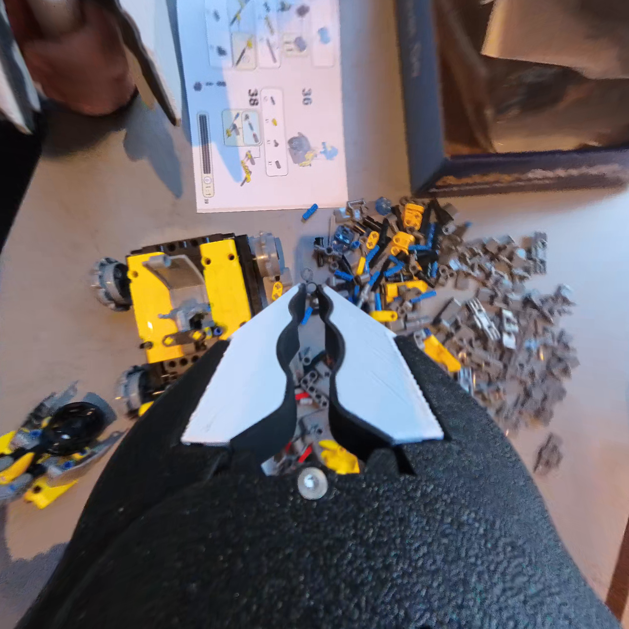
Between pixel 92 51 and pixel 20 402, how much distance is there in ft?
0.816

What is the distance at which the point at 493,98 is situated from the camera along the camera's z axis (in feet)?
0.559

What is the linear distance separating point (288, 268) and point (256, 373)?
14.8 centimetres

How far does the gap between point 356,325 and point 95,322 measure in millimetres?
219

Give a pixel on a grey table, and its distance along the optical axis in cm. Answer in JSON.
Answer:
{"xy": [85, 211], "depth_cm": 21.1}

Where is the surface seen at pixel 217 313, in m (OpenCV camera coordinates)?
(-0.066, -0.001, 0.180)

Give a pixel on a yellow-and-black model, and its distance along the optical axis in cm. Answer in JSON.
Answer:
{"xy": [190, 299], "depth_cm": 17.7}

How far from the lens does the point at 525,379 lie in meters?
0.228

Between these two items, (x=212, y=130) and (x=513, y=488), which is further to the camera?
(x=212, y=130)

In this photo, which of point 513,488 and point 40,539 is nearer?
point 513,488

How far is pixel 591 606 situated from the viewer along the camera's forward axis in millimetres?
41

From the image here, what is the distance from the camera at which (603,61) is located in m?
0.152

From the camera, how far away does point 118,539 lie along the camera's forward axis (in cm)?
4.6

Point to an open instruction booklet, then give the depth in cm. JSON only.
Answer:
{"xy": [306, 142], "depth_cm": 22.4}

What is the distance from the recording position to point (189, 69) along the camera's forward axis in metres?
0.211

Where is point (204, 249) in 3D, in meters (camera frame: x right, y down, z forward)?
(-0.075, -0.044, 0.179)

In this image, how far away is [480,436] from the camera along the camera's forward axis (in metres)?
0.064

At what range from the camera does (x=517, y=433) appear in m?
0.234

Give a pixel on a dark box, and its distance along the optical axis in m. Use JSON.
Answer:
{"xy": [428, 129], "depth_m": 0.192}

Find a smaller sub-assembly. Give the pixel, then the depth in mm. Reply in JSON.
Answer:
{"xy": [51, 446], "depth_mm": 175}

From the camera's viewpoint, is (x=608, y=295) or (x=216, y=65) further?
(x=608, y=295)

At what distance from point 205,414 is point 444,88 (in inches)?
9.39
